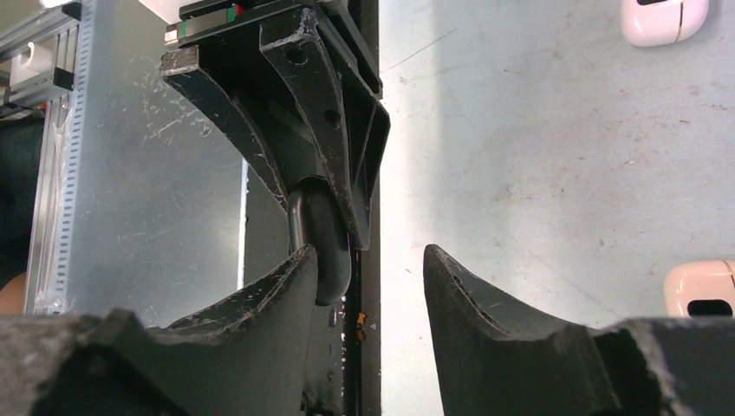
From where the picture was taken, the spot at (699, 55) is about 24 cm away.
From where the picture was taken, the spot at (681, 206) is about 24 cm away.
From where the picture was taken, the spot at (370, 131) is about 21 cm away.
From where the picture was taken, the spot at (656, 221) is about 24 cm away.
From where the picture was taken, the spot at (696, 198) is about 23 cm away.
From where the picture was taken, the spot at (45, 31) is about 65 cm away.
